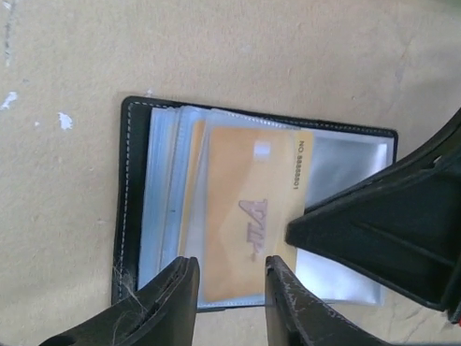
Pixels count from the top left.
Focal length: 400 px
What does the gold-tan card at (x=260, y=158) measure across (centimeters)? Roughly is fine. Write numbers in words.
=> Five centimetres
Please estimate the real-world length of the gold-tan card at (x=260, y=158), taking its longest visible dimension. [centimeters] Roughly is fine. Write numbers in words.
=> Nine centimetres
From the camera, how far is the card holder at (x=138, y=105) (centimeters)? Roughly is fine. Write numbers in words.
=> Eighteen centimetres
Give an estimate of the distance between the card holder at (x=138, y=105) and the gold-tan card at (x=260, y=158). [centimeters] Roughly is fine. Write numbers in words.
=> Six centimetres
